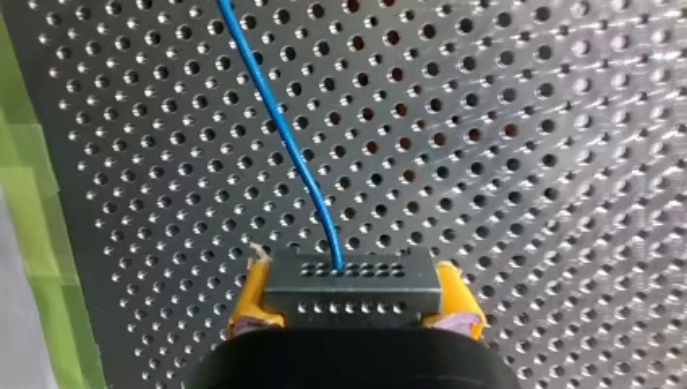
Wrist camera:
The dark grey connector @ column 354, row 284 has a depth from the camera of 0.11m.
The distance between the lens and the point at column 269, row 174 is 0.31m.
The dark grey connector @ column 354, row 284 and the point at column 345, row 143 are 0.19m apart.
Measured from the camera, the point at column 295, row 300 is 0.11m away.
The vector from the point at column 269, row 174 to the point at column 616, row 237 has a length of 0.21m.
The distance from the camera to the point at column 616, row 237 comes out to 0.29m.
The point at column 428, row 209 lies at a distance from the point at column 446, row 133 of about 0.05m.
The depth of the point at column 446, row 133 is 0.29m.
